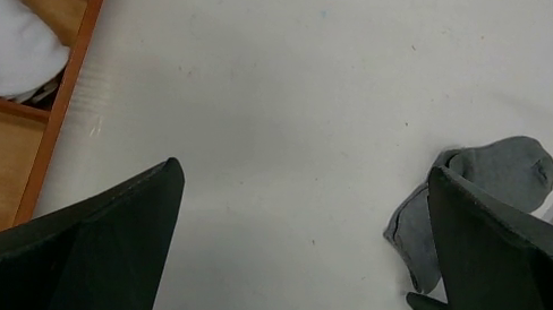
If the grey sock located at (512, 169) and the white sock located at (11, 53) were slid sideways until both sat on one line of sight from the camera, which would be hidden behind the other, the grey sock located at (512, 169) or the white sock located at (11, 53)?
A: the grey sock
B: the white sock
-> A: the grey sock
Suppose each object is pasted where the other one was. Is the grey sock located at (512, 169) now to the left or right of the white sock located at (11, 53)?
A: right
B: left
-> B: left
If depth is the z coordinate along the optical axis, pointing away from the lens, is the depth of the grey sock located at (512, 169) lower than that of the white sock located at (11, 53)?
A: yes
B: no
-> B: no
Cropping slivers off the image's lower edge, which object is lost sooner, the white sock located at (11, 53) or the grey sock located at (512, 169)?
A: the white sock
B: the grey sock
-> B: the grey sock
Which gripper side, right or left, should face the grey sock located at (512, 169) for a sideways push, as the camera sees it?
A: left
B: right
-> B: right
